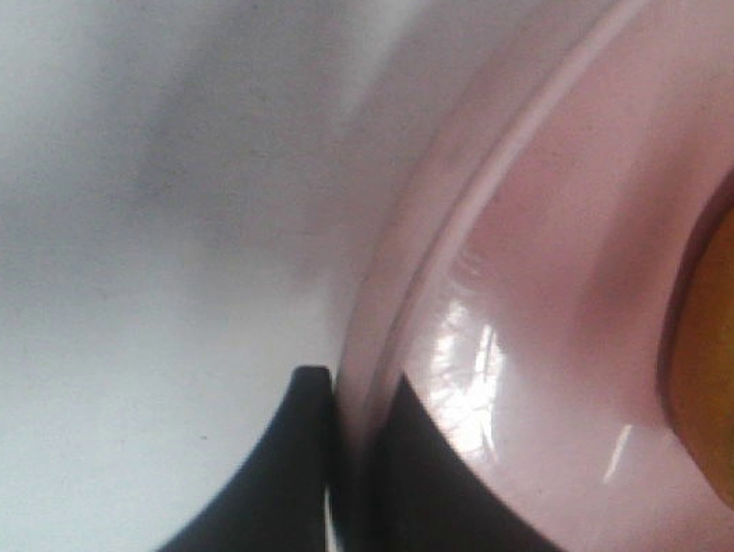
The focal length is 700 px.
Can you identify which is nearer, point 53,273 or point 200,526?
point 200,526

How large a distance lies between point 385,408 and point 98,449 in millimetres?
83

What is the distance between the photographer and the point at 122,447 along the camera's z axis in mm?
156

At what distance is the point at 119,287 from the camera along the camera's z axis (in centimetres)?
13.8

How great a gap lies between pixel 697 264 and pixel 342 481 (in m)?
0.086

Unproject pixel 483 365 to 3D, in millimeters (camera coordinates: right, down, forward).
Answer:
(21, 16, 129)

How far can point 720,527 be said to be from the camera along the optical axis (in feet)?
0.539

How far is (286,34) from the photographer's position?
0.130 metres

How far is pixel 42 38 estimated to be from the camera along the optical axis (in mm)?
111

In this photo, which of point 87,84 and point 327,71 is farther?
point 327,71

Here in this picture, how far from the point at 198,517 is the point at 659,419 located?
110 mm

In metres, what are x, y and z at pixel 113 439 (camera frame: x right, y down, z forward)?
(-0.056, 0.036, 0.154)

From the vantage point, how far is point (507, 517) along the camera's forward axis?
0.252ft

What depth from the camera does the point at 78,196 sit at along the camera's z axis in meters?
0.126

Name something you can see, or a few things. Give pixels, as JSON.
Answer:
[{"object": "pink plate", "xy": [564, 263]}]

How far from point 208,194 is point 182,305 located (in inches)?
0.99

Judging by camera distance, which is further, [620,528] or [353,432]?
[620,528]

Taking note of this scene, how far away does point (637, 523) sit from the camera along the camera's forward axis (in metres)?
0.156
